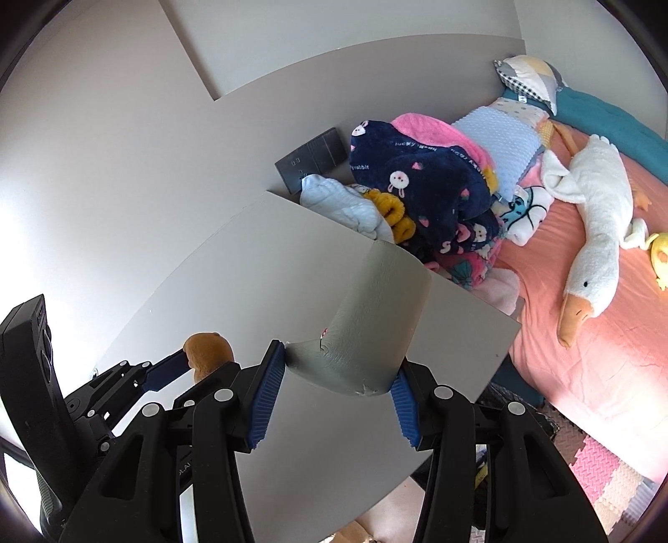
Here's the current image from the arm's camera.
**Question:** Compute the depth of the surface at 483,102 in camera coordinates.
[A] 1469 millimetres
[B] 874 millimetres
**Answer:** B

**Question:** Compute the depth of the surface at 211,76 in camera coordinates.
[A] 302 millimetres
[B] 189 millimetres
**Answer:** A

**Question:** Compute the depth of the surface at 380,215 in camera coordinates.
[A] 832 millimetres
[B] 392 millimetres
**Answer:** B

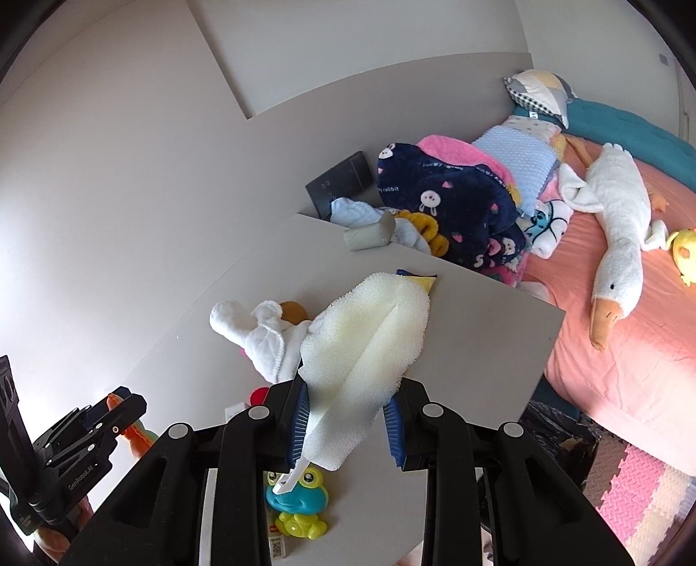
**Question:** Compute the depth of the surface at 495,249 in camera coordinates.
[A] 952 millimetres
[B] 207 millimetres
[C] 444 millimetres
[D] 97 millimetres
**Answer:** C

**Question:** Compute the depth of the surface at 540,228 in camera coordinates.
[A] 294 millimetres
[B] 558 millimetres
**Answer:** B

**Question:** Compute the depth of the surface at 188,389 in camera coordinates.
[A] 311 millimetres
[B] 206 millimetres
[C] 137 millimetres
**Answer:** A

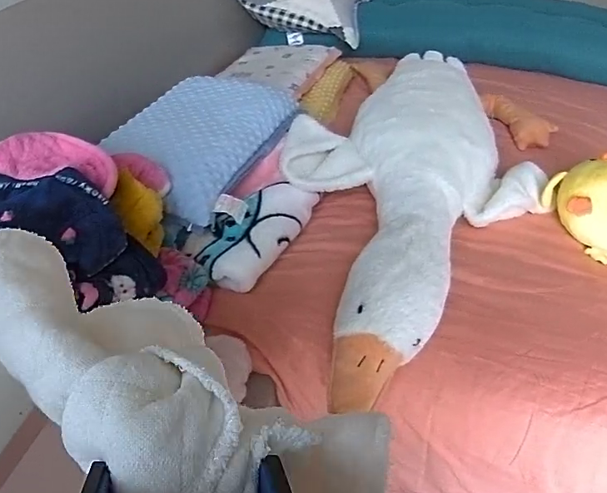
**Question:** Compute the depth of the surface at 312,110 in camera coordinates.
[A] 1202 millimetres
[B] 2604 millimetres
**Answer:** A

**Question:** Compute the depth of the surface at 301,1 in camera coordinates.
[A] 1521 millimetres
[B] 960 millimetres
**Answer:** A

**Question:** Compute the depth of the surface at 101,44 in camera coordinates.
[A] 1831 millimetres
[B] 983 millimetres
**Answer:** B

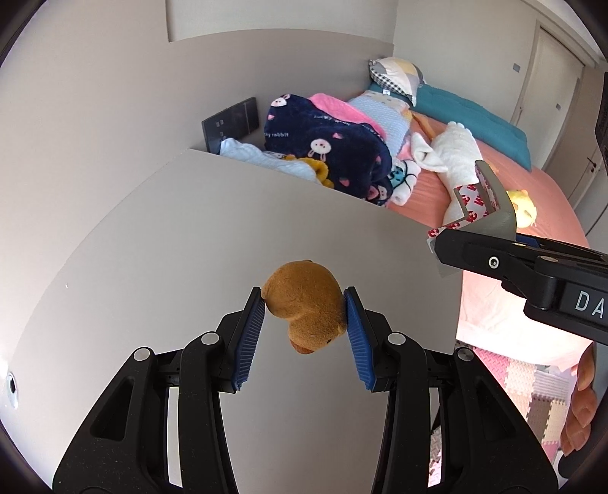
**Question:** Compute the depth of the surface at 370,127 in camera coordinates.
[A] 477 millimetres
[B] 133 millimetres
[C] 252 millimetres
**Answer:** A

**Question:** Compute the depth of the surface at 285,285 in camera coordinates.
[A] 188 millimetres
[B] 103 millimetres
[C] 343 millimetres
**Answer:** B

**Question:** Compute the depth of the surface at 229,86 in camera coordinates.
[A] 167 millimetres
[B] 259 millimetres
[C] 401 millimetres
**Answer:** C

